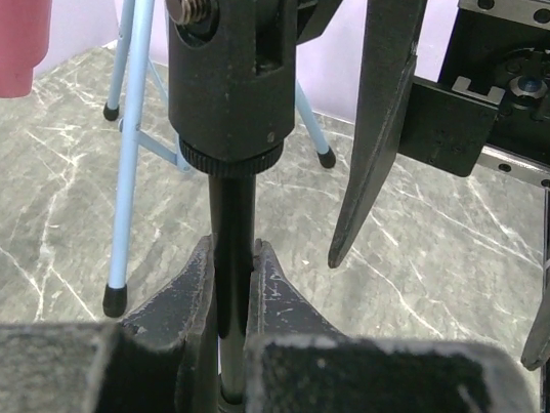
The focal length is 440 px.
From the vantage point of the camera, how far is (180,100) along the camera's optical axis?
81 millimetres

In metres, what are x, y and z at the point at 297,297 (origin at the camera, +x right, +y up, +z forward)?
(0.005, -0.019, 0.094)

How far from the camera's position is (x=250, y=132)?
0.266 feet

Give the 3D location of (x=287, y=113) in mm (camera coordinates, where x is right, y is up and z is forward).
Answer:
(2, 18, 84)

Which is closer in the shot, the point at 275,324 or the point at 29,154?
the point at 275,324

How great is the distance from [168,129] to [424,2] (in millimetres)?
451

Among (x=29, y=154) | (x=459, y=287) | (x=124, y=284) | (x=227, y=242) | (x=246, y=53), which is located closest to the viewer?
(x=246, y=53)

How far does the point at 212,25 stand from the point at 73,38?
725mm

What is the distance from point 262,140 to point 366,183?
115 mm

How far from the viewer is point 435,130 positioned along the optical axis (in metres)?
0.214

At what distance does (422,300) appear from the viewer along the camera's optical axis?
1.335 feet

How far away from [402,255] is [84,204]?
0.330 metres

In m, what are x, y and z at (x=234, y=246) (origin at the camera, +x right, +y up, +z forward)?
(-0.010, -0.009, 0.103)

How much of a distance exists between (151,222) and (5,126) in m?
0.263

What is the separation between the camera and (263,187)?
503mm

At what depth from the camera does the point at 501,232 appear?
48.2 cm

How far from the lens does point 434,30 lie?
21.63 inches

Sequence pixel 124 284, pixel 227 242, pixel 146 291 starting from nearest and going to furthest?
pixel 227 242 < pixel 124 284 < pixel 146 291

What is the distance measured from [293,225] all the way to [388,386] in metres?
0.430

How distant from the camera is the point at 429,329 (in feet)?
1.267

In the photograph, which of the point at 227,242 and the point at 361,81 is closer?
the point at 227,242

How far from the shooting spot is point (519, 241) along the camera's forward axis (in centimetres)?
47.5
